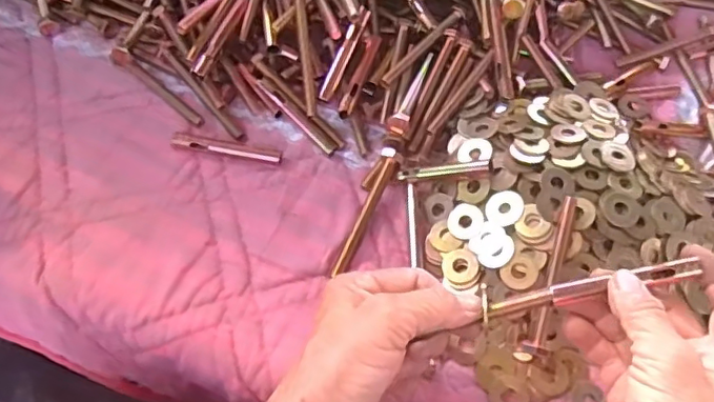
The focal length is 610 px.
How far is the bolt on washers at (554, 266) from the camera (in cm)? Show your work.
Opposite edges: (576, 198), (523, 362)
Real size ≈ 11.2 cm
Size in the image = √((576 − 523)² + (362 − 198)²) = 172 px
Depth = focal length × real size / size in the image = 610 × 11.2 / 172 = 39.7 cm
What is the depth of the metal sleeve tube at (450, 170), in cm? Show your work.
Opposite edges: (397, 177), (492, 165)
Real size ≈ 7.0 cm
Size in the image = √((492 − 397)² + (177 − 165)²) = 96 px
Depth = focal length × real size / size in the image = 610 × 7.0 / 96 = 44.5 cm
